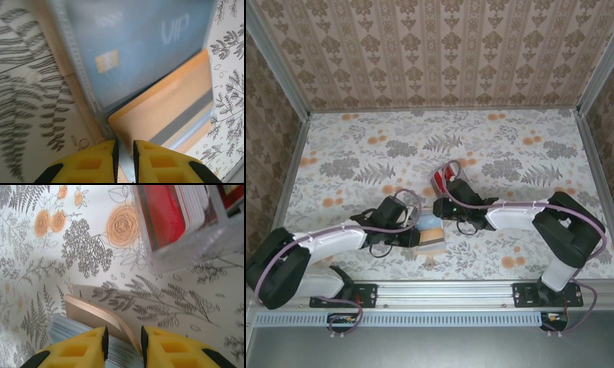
shift to point the gripper at the cards near (x=164, y=215) ... 1.8 centimetres to the right, 6.8 centimetres up.
the cards near (x=164, y=215) forward offset from fingertips along the gripper's pointing direction ... 0.6 centimetres.
